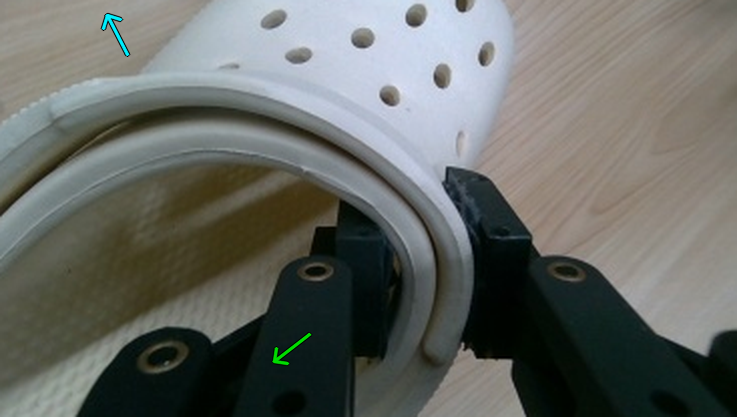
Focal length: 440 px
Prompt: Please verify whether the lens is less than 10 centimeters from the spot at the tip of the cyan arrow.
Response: no

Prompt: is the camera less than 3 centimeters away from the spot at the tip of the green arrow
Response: no

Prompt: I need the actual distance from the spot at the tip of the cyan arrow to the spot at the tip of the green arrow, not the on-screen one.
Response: approx 20 centimeters

